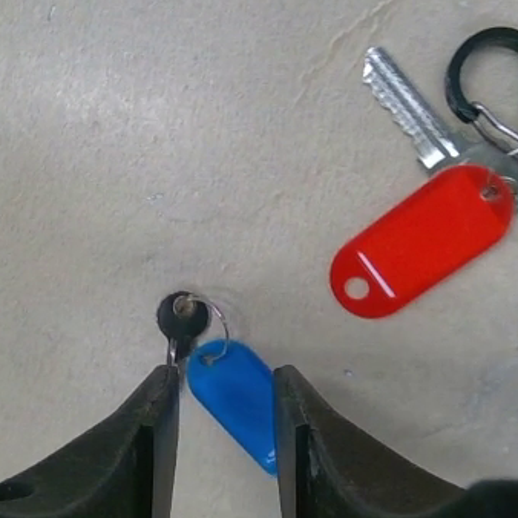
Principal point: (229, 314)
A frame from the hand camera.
<question>Estimate the position of the silver key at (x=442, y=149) with respect to the gripper's fingertips: three numbers x, y, z in inches, camera axes x right, y down, z forward.</question>
<answer>(2.1, -2.2, -0.2)</answer>
<question>From the gripper's fingertips, what is the position of the blue key tag, in inches? Axes: x right, y down, z forward.</question>
<answer>(0.1, 0.1, 0.7)</answer>
